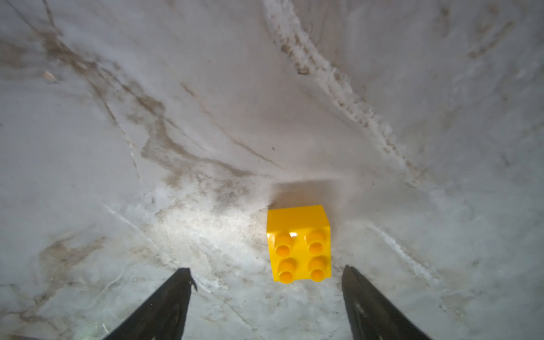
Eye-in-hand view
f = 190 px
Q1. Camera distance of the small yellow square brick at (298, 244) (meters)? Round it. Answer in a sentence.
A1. The depth of the small yellow square brick at (298, 244) is 0.10 metres.

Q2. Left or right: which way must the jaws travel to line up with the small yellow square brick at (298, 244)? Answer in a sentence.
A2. In the photo, the small yellow square brick at (298, 244) is found to the right of the gripper.

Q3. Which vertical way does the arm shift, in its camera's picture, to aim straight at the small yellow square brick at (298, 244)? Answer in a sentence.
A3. To aim directly at the small yellow square brick at (298, 244), the end effector must shift, in its own camera frame, up.

